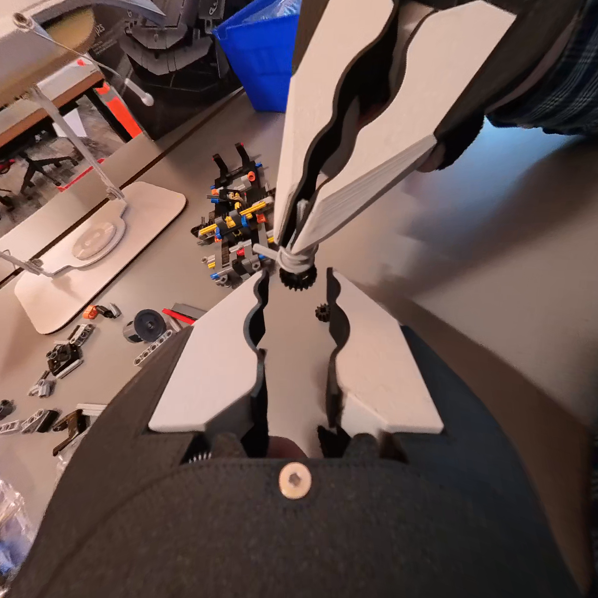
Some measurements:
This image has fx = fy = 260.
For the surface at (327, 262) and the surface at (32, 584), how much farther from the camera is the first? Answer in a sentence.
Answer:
The depth of the surface at (327, 262) exceeds that of the surface at (32, 584) by 18.0cm.
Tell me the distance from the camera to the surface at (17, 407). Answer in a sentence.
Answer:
From the look of it, the surface at (17, 407) is 23.7cm from the camera.
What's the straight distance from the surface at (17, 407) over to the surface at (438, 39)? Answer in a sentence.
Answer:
In the real scene, the surface at (17, 407) and the surface at (438, 39) are separated by 38.6cm, point to point.
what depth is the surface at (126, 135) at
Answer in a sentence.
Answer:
In camera coordinates, the surface at (126, 135) has a depth of 163.6cm.
